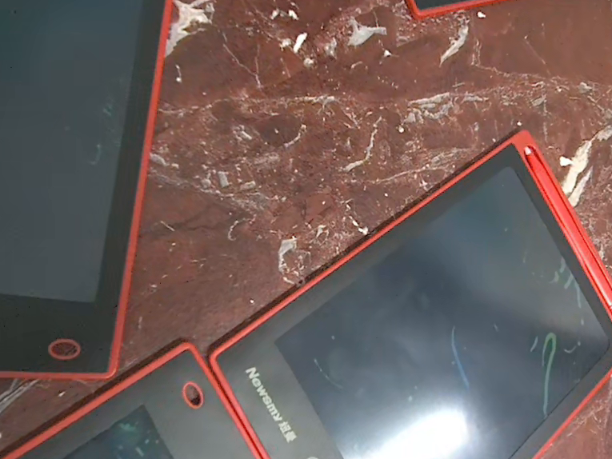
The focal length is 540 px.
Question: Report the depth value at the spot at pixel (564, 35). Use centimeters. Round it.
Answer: 35

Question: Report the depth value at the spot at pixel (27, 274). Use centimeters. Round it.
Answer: 23

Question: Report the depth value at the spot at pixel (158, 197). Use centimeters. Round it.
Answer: 25

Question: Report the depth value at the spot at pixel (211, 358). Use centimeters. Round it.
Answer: 24

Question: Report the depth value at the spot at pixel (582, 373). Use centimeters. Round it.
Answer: 30

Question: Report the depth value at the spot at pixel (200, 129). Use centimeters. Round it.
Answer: 26

